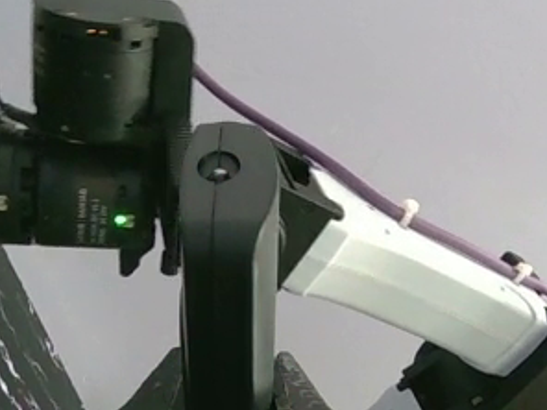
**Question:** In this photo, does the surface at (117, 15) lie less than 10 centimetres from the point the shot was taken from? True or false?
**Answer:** false

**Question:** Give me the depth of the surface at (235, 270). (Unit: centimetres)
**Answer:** approx. 8.7 centimetres

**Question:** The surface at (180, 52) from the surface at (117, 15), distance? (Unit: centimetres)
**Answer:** approx. 3.1 centimetres

